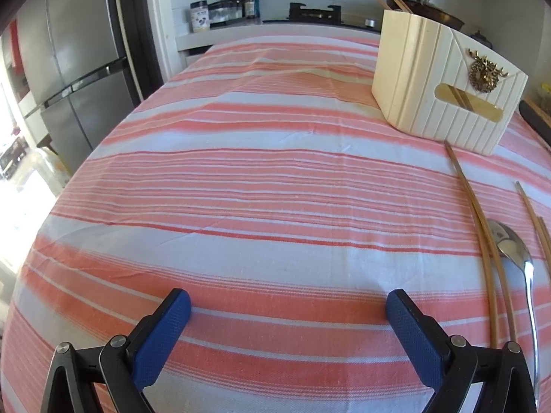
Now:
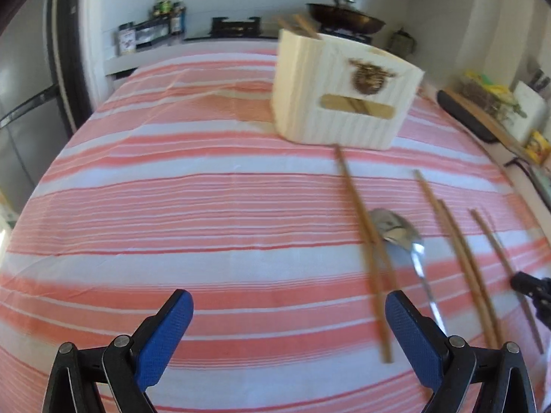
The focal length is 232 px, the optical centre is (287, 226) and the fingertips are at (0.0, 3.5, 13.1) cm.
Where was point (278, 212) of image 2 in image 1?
[398, 207]
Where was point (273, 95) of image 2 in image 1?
[375, 80]
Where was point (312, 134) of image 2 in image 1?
[425, 126]
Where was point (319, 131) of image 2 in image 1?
[430, 124]
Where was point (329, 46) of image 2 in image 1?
[449, 32]
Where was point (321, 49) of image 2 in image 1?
[441, 33]
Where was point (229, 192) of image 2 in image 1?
[340, 175]
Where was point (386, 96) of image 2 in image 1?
[497, 97]
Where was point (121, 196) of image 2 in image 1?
[200, 164]
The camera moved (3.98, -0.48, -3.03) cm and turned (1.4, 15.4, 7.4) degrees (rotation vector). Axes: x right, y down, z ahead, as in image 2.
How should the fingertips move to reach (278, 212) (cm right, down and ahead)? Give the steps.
Match in image 1: (398, 207)
Lens distortion: too large to triangulate
Depth by eye ≈ 18.7 cm
Right of the camera = (x − centre x) × depth / focal length = (278 − 287) × 18.7 / 232 = -0.7 cm
Down from the camera = (y − centre y) × depth / focal length = (212 − 226) × 18.7 / 232 = -1.1 cm
From the fingertips = (right, down, depth) − fingertips = (-0.7, -1.1, 18.7) − (0.0, 3.5, 13.1) = (-0.7, -4.6, 5.6) cm
Would the fingertips close on that exact spot? no
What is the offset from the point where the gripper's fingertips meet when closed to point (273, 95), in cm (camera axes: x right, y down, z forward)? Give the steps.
Match in image 1: (375, 80)
Lens distortion: too large to triangulate
Depth by eye ≈ 28.3 cm
Right of the camera ≈ -1.9 cm
Down from the camera ≈ -18.0 cm
From the fingertips = (right, down, depth) − fingertips = (-1.9, -18.0, 28.3) − (0.0, 3.5, 13.1) = (-1.9, -21.5, 15.2) cm
Would the fingertips close on that exact spot? no
